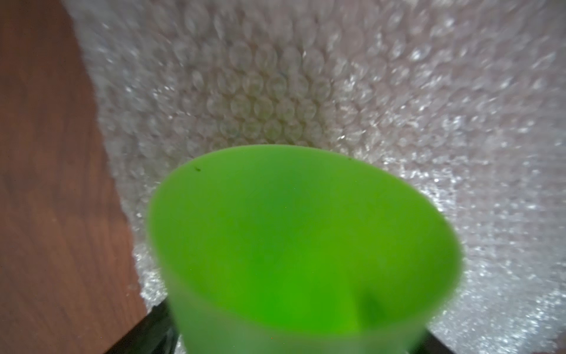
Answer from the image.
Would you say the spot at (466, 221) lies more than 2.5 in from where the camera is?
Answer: Yes
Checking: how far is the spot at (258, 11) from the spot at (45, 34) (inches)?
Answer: 3.2
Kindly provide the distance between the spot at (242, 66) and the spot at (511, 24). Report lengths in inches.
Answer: 4.7
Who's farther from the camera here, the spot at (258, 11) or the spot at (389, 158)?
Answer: spot at (389, 158)
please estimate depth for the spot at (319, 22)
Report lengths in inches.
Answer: 3.1
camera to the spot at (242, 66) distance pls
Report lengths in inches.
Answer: 3.3
